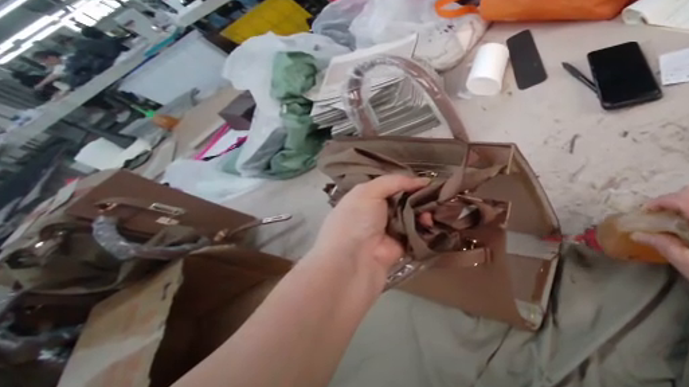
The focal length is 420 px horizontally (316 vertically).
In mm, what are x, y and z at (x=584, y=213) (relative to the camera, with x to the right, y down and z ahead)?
(258, 34, 409)

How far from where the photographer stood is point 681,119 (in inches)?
14.75

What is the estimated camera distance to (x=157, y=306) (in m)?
0.643

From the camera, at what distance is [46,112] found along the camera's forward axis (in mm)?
6187

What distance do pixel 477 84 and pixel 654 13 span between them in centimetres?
31.3

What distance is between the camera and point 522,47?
0.680m

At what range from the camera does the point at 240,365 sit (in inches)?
11.00

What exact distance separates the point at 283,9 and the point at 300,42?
141.01 inches

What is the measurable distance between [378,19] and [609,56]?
0.445m

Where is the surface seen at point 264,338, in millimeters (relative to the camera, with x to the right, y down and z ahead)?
(-38, 109, 286)

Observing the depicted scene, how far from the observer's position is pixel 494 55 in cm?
68.2

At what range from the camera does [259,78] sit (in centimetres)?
81.2

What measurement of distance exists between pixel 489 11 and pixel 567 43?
0.740 feet

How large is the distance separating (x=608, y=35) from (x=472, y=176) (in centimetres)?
49.5

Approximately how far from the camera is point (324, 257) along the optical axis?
0.312 m

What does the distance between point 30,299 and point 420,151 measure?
66.6 centimetres

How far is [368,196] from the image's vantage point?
33.1 centimetres

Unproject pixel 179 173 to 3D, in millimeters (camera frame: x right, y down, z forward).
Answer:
(-349, -69, 1181)
